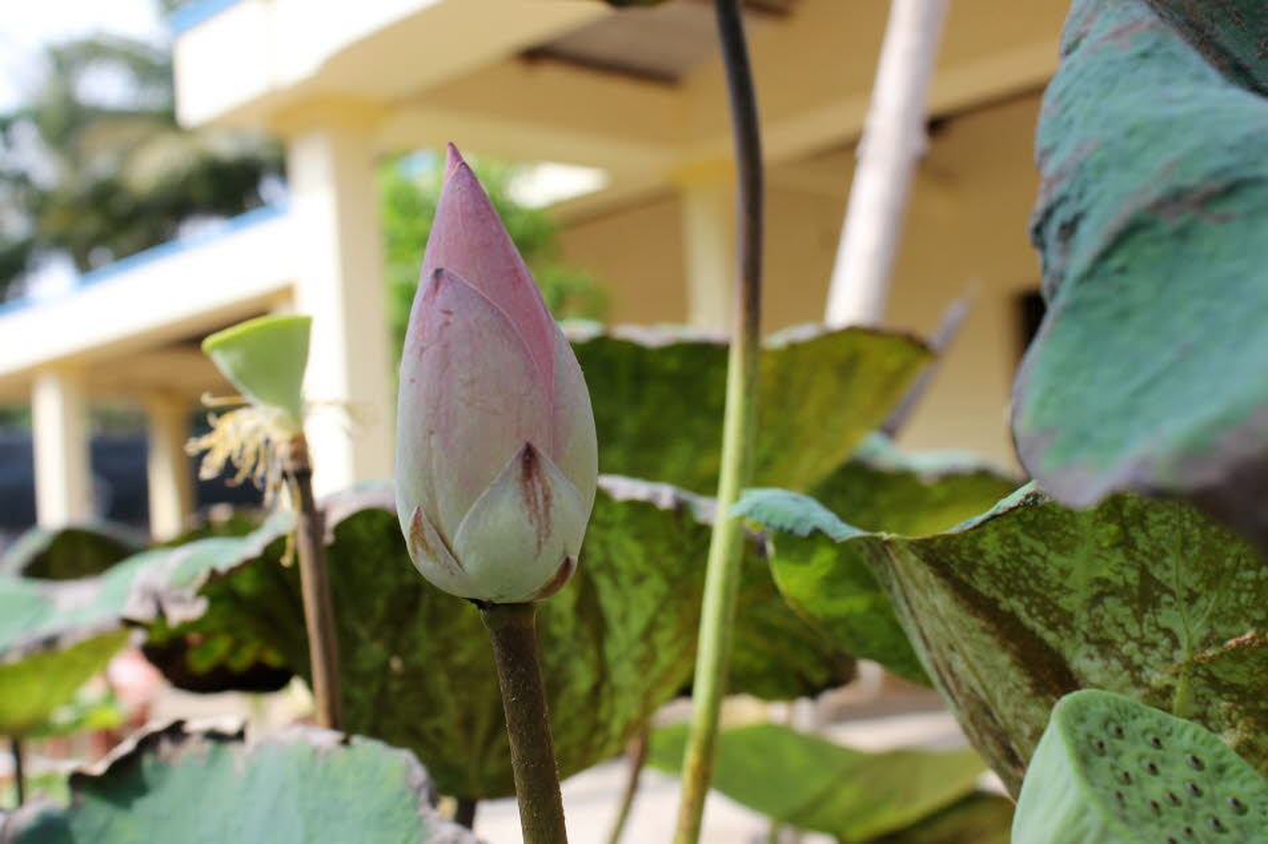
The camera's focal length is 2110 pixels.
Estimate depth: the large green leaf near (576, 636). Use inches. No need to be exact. Approx. 31 inches.
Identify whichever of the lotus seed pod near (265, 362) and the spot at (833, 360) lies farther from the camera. The spot at (833, 360).
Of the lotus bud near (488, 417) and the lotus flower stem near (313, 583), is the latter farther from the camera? Yes.
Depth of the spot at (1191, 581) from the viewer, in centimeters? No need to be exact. Approx. 60 centimeters.
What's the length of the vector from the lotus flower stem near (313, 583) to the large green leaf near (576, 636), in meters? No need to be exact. Approx. 0.16 meters.
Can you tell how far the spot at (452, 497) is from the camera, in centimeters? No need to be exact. Approx. 52 centimeters.
